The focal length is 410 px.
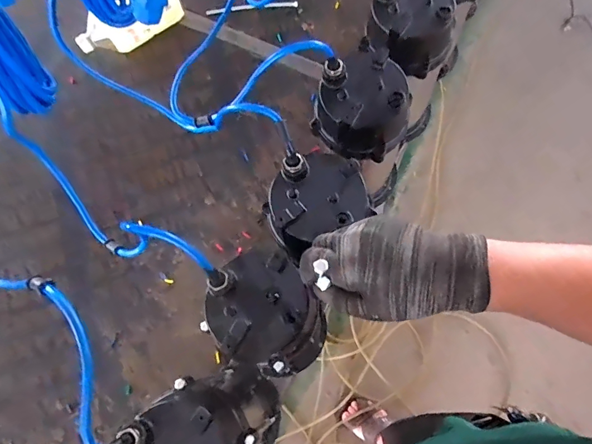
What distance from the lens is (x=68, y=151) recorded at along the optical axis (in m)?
0.785

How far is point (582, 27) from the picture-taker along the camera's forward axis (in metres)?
1.747

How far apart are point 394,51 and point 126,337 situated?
0.587m

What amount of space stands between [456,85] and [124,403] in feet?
5.685

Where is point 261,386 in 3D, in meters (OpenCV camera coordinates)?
(-0.053, 0.254, 0.639)

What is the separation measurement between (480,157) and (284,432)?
1.373 metres

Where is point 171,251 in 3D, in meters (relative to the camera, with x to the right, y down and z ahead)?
(-0.212, 0.050, 0.720)

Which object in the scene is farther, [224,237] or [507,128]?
[507,128]

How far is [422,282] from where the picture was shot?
13.13 inches

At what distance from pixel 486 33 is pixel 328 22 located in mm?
1163

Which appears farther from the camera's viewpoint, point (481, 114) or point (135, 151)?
point (481, 114)

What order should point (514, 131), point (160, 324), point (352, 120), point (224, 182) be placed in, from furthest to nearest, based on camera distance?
point (514, 131) > point (224, 182) > point (160, 324) > point (352, 120)

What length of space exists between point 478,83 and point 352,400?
136.2cm

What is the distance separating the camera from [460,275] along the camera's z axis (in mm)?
339

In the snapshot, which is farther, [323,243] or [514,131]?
[514,131]

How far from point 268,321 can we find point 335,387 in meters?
1.011

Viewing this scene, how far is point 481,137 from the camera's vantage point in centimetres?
178.8

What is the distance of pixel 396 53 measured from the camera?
543mm

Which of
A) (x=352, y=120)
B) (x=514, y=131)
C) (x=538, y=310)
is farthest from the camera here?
(x=514, y=131)

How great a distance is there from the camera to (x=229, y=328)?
422 mm

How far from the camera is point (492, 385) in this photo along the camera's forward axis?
4.456ft

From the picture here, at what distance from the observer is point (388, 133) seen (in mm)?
518

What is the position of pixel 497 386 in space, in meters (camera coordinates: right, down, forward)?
(0.679, 0.554, 1.358)
